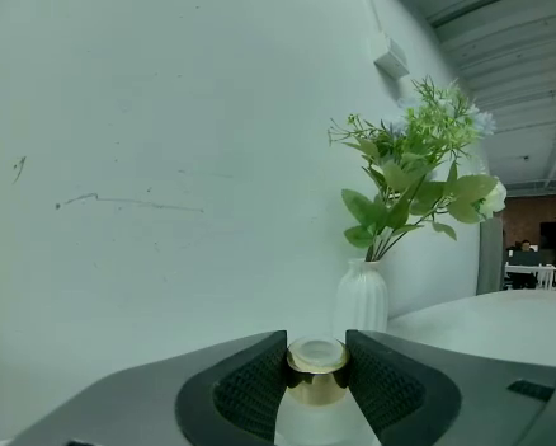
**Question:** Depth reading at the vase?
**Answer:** Looks like 17.9 cm.

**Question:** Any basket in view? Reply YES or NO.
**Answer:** NO.

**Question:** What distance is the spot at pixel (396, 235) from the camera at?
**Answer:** Maybe 19.0 cm.

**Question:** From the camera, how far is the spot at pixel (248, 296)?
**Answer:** It's 20.5 cm away.

